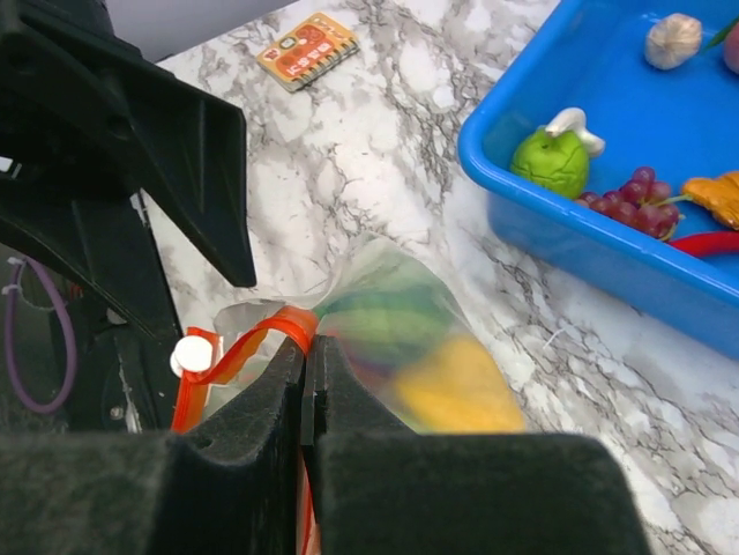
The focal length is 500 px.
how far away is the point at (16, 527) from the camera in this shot 0.028m
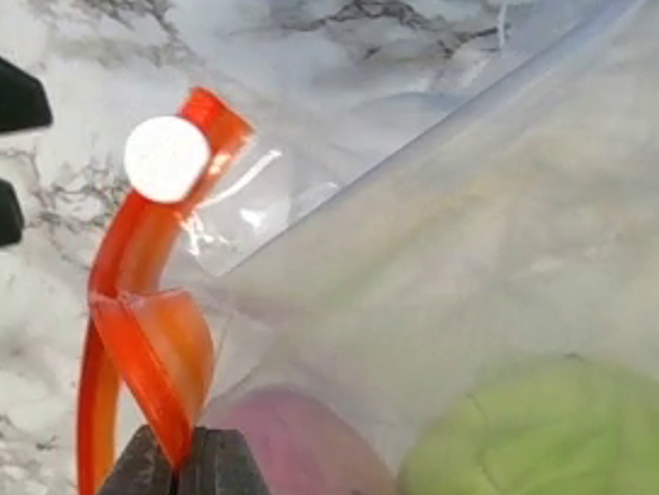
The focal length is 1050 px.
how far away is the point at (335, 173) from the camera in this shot 0.444m
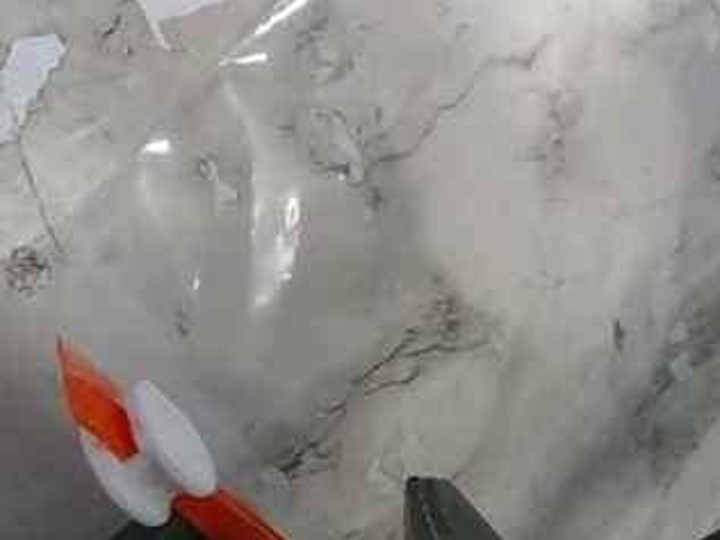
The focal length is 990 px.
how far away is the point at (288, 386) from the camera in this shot 0.160m
